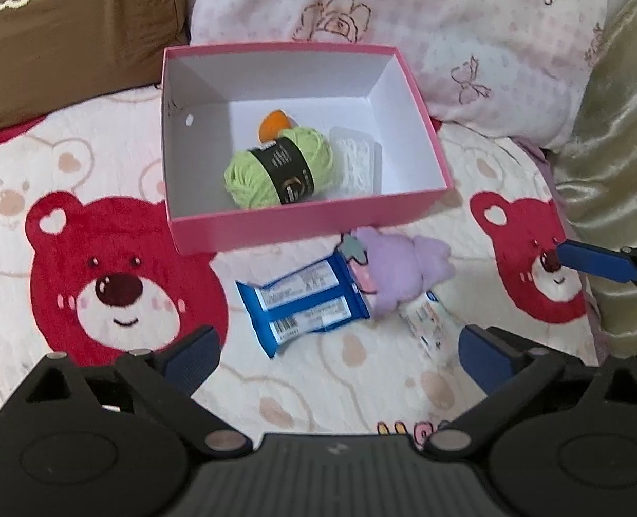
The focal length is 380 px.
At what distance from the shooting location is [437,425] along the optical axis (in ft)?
1.276

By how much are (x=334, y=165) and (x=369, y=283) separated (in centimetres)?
13.9

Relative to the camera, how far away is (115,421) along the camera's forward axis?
62 mm

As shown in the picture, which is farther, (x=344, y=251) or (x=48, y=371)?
(x=344, y=251)

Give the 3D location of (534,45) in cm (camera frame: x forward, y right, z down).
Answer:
(43.0, 31.4, -30.8)

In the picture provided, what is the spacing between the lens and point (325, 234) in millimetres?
438

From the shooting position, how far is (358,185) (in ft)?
1.459

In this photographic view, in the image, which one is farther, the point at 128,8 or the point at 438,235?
the point at 438,235

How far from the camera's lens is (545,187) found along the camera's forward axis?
1.781ft

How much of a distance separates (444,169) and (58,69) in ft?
1.574

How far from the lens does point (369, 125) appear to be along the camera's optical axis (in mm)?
505

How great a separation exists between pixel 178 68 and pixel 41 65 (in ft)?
0.628

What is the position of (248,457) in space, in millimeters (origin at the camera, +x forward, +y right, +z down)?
(59, -12, 34)

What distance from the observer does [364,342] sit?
1.343 ft

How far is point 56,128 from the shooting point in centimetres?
38.8

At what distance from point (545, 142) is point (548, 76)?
0.426ft

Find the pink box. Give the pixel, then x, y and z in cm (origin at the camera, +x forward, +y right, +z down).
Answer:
(311, 226), at (39.5, -0.7, -3.3)

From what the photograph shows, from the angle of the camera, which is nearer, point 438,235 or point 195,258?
point 195,258
